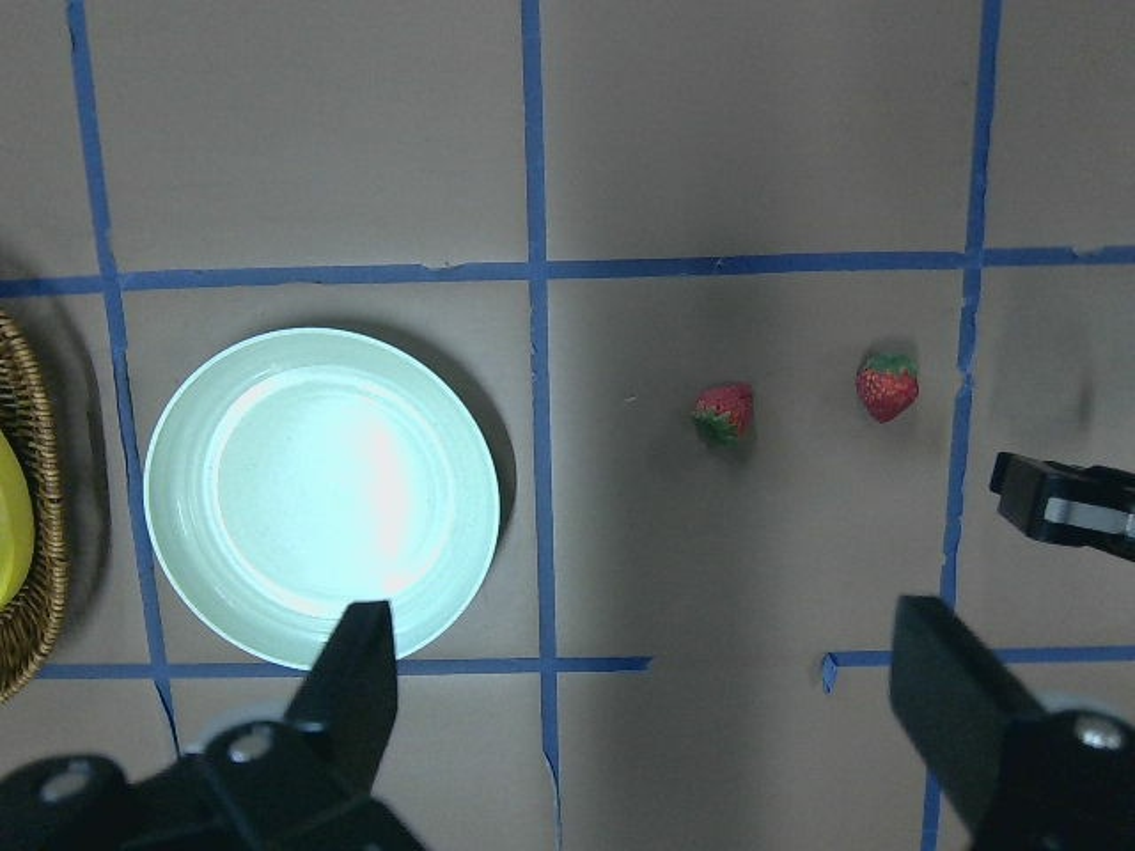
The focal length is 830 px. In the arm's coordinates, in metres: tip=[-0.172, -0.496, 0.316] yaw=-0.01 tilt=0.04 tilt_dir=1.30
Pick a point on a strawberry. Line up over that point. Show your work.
Strawberry: pixel (889, 376)
Going straight down, the gripper lands at: (609, 396)
Offset right in the image ≈ 0.146 m
Offset up in the image ≈ 0.012 m
Image right, in the arm's axes = (cos(yaw), sin(yaw)) = (cos(-0.01), sin(-0.01)) = (1.000, -0.010)
Image up, in the arm's axes = (-sin(yaw), cos(yaw)) = (0.010, 1.000)
Move = offset right * image right + offset up * image up = 0.146 * (1.000, -0.010) + 0.012 * (0.010, 1.000) = (0.146, 0.011) m
Goal = tip + move = (-0.172, -0.496) + (0.146, 0.011) = (-0.026, -0.485) m
Length of the move = sqrt(0.146^2 + 0.011^2) = 0.146 m
Lined up before the move (within 0.02 m)? 0.146 >= 0.02, so no
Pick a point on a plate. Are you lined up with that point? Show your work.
Plate: pixel (321, 477)
Going straight down, the gripper lands at: (609, 396)
Offset right in the image ≈ -0.166 m
Offset up in the image ≈ -0.045 m
Image right, in the arm's axes = (cos(yaw), sin(yaw)) = (cos(-0.01), sin(-0.01)) = (1.000, -0.010)
Image up, in the arm's axes = (-sin(yaw), cos(yaw)) = (0.010, 1.000)
Move = offset right * image right + offset up * image up = -0.166 * (1.000, -0.010) + (-0.045) * (0.010, 1.000) = (-0.166, -0.043) m
Goal = tip + move = (-0.172, -0.496) + (-0.166, -0.043) = (-0.338, -0.539) m
Length of the move = sqrt((-0.166)^2 + (-0.043)^2) = 0.171 m
Lined up (within 0.02 m)? 0.171 >= 0.02, so no
